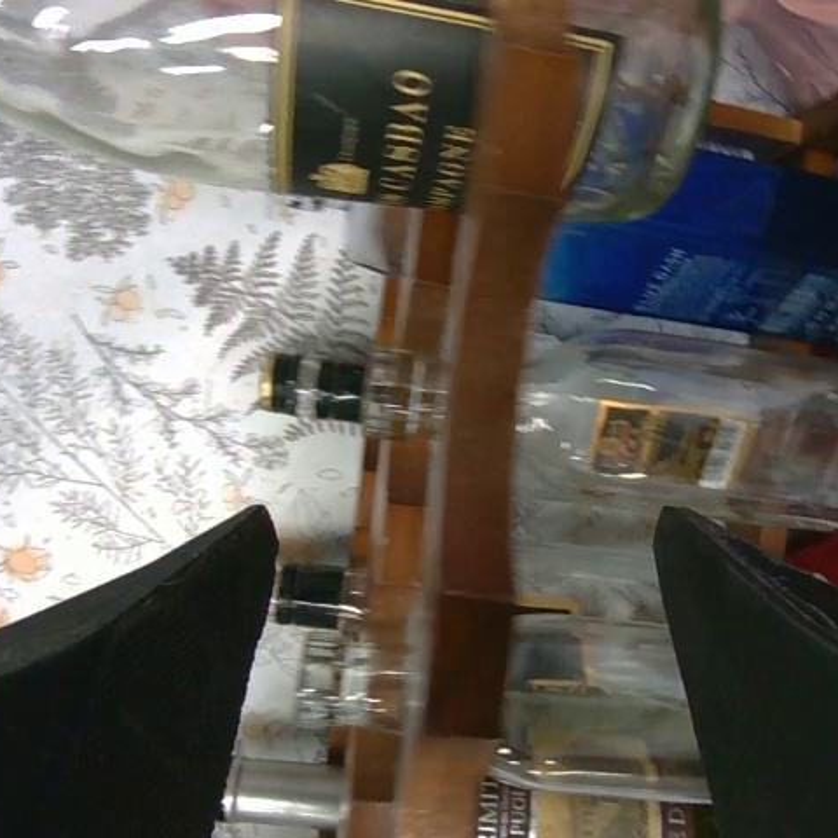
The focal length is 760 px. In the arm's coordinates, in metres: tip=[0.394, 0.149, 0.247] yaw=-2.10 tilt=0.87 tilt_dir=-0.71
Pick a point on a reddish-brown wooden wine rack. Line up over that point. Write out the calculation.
Reddish-brown wooden wine rack: at (493, 400)
Where the gripper would land: (467, 520)
Gap right in the image: about 0.004 m
Gap up in the image: about 0.023 m
Image right, in the arm's axes = (cos(yaw), sin(yaw)) = (cos(-2.10), sin(-2.10)) = (-0.505, -0.863)
Image up, in the arm's axes = (-sin(yaw), cos(yaw)) = (0.863, -0.505)
Move = gap right * image right + gap up * image up = 0.004 * (-0.505, -0.863) + 0.023 * (0.863, -0.505) = (0.018, -0.015) m
Goal = tip + move = (0.394, 0.149) + (0.018, -0.015) = (0.412, 0.134) m
Distance to move = sqrt(0.018^2 + (-0.015)^2) = 0.023 m
Lined up before the move (within 0.02 m)? 0.023 >= 0.02, so no
